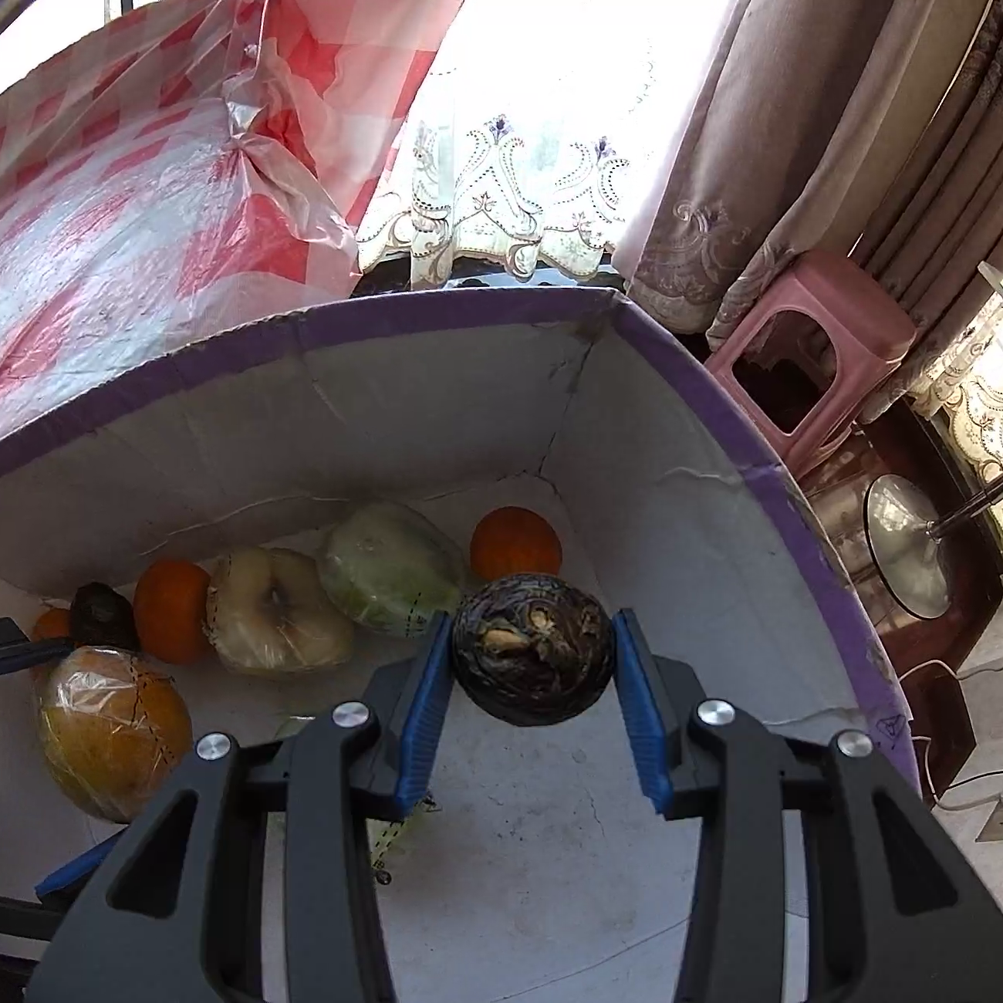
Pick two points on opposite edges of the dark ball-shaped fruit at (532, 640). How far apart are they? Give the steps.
Physical size: about 3.8 cm
Edges: (532, 572), (532, 727)
Size in pixels = 727 - 572 = 155 px
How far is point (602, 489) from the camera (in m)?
0.196
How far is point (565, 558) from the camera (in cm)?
22.0
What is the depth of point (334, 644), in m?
0.163
